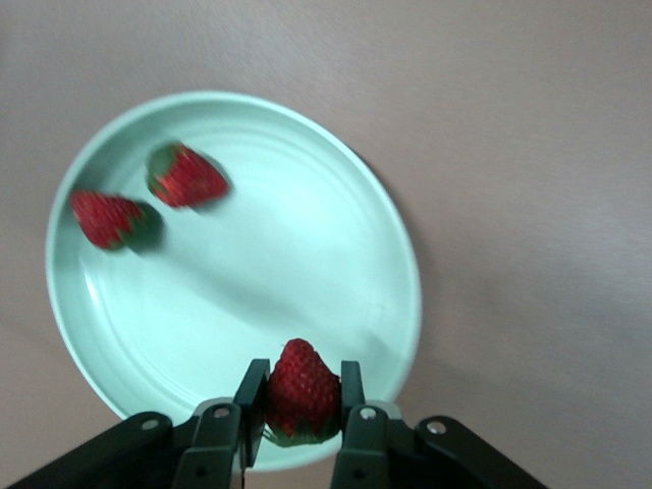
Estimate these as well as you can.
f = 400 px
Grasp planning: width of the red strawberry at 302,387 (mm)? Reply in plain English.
About 27 millimetres across.
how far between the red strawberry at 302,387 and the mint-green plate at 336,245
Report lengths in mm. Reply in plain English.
They're about 85 millimetres apart.
